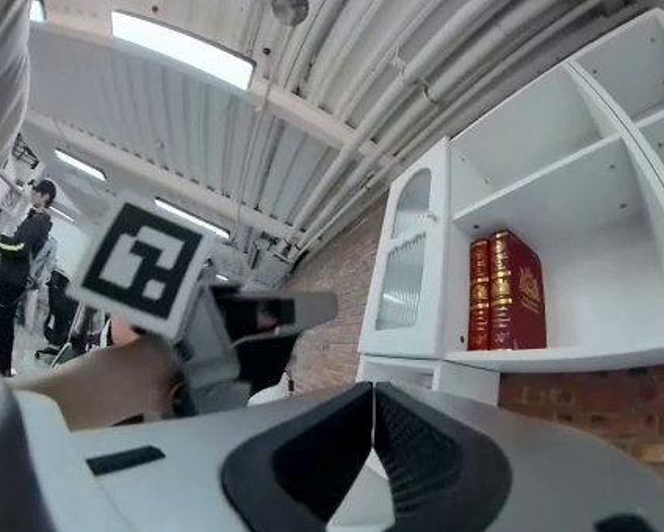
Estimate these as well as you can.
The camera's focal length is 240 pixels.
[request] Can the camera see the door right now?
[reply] yes
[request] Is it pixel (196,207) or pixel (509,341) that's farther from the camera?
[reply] pixel (196,207)
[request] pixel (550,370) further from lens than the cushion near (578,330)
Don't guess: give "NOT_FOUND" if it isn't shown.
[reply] NOT_FOUND
